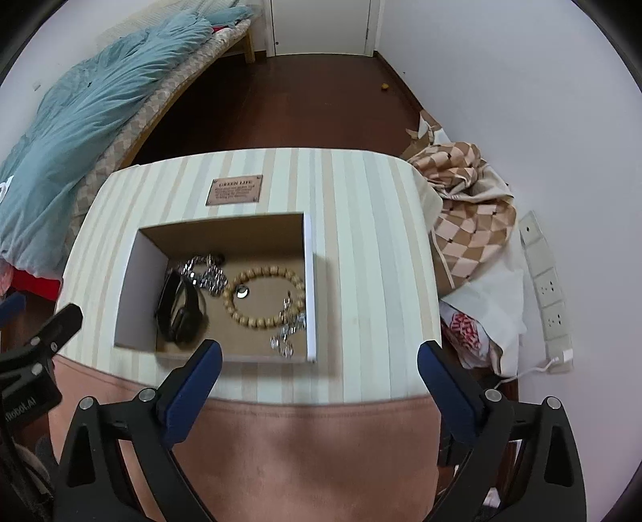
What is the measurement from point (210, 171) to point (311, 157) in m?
0.15

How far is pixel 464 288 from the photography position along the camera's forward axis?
574mm

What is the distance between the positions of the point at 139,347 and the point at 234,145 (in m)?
1.07

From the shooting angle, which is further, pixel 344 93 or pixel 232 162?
pixel 344 93

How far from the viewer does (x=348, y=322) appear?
242mm

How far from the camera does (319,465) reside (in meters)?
0.18

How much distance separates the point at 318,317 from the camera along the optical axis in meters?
0.24

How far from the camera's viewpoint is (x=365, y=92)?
48.46 inches

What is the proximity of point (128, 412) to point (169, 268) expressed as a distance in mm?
240

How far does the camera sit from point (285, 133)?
1.03 m

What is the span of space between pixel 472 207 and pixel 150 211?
738 mm

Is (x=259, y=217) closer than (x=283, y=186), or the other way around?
(x=259, y=217)

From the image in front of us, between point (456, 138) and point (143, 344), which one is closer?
point (143, 344)

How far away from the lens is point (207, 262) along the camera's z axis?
10.06 inches

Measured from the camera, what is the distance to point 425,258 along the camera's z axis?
27.2 cm

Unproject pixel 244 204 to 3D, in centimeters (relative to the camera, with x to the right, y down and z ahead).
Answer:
(-9.5, -8.7, 29.6)

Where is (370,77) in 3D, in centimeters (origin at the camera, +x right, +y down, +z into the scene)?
(37.2, -140.5, 134.2)

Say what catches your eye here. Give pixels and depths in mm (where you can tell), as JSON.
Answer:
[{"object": "shallow cardboard box", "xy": [221, 229], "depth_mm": 217}, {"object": "black band", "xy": [181, 305]}, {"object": "floor", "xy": [313, 100], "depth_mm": 1159}, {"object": "bed", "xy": [100, 100]}]
